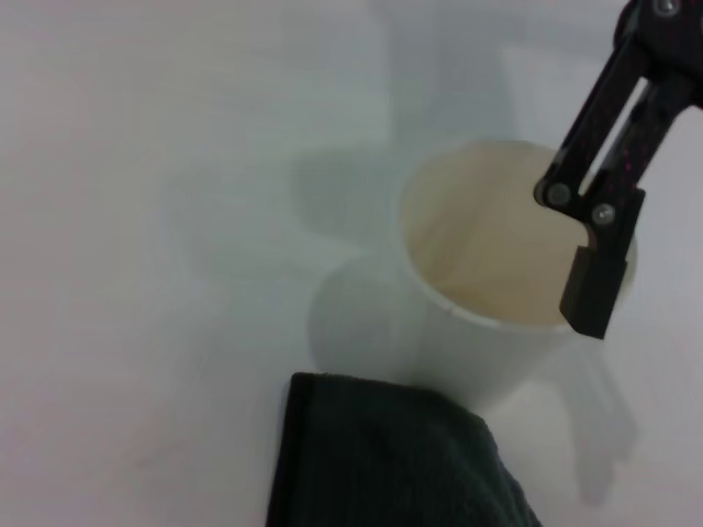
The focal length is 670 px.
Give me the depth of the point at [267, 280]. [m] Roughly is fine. about 0.27 m
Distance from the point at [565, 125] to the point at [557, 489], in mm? about 185 mm
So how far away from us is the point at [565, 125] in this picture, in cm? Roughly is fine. about 34 cm
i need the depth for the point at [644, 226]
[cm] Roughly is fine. about 30 cm
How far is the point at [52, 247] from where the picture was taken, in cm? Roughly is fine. about 27 cm
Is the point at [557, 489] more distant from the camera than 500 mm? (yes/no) no
